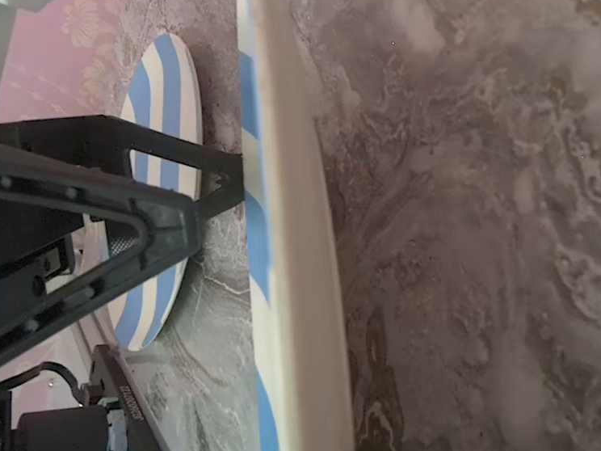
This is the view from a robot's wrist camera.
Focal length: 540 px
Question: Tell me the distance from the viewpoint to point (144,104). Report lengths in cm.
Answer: 42.3 cm

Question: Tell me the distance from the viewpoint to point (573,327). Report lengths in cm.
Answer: 12.5 cm

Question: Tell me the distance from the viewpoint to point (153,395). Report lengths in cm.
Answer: 37.0 cm

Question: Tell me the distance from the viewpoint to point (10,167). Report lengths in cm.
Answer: 14.5 cm

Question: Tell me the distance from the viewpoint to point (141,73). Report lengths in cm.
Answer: 42.3 cm

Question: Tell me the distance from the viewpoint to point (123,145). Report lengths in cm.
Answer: 24.7 cm

